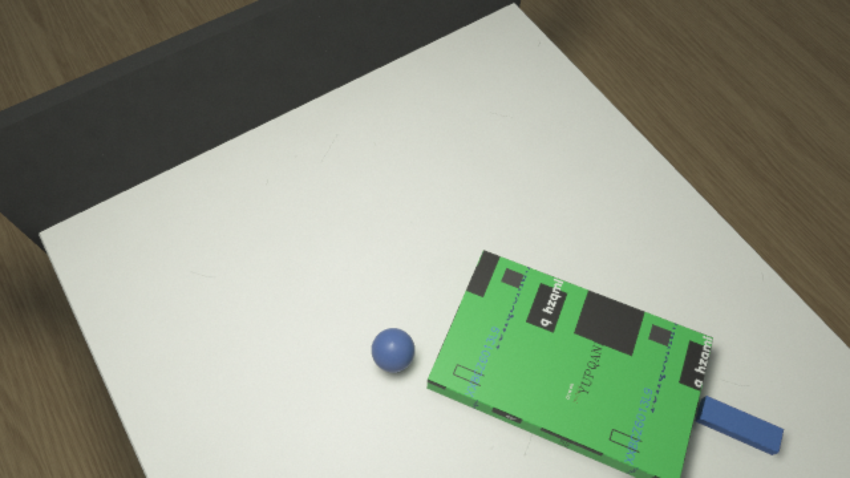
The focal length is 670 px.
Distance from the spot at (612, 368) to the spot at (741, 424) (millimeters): 130
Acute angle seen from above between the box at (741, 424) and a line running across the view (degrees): 25
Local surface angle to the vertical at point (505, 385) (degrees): 90
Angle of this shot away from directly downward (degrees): 27
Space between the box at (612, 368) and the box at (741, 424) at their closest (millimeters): 10
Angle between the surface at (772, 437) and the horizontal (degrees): 0
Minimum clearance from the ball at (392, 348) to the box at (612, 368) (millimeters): 21
